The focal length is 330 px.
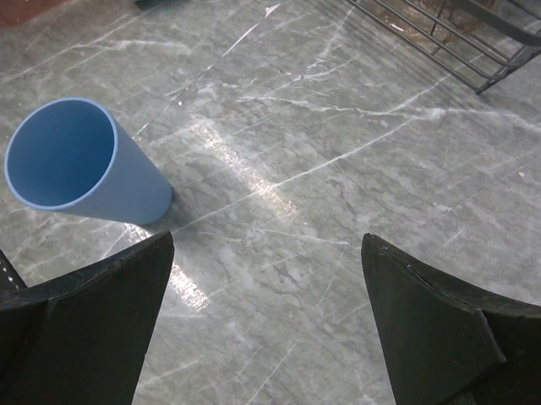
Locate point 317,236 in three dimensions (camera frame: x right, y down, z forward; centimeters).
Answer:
(4.0, 3.6, 32.9)

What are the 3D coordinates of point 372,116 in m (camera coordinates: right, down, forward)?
(0.102, -0.090, 0.356)

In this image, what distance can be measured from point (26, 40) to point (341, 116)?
42.6 centimetres

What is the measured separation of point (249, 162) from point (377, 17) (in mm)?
229

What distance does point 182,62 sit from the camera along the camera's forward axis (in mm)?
400

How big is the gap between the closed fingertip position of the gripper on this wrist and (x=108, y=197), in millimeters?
155

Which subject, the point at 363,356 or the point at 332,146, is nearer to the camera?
the point at 363,356

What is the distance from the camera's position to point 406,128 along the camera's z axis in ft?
1.143

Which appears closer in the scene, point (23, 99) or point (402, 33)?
point (402, 33)

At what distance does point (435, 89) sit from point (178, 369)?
1.267 ft

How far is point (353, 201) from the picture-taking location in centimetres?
33.4

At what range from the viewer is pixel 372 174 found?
339mm

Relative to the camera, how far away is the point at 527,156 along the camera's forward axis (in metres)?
0.328

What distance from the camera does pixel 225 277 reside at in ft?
1.077

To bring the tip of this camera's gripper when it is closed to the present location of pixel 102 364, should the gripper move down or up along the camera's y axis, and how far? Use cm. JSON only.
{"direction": "down", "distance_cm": 2.7}

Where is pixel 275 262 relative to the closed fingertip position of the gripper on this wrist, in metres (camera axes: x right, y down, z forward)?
(0.005, 0.043, 0.178)

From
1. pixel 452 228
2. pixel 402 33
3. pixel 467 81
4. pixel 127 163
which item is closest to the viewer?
pixel 127 163

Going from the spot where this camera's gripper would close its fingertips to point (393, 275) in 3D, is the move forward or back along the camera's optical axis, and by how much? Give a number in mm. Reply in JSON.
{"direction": "back", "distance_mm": 40}

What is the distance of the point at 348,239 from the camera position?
325 millimetres

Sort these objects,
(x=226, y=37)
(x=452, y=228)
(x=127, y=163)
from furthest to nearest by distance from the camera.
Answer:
(x=226, y=37)
(x=452, y=228)
(x=127, y=163)

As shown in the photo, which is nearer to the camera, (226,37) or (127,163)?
(127,163)

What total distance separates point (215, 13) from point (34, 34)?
0.247 m

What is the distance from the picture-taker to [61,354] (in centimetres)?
7.5

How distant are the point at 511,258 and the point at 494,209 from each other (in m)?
0.047

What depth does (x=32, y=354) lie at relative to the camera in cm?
6.6

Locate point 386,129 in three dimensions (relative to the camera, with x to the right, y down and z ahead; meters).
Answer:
(0.116, -0.075, 0.350)

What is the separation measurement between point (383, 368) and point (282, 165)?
0.214 m
